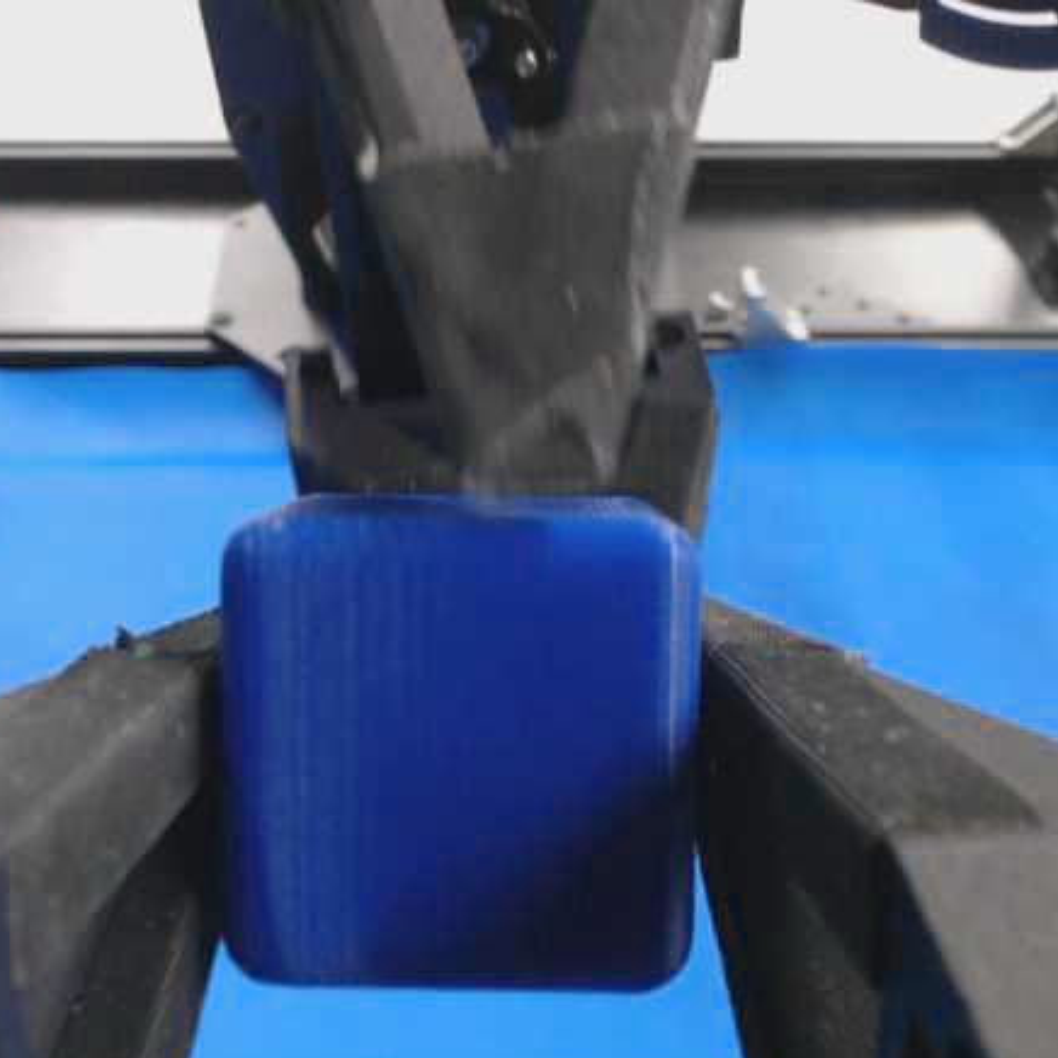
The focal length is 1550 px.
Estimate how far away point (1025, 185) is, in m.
0.77
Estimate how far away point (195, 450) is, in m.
0.61
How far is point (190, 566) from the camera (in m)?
0.56
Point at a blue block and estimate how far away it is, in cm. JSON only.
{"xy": [462, 678], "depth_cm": 15.0}
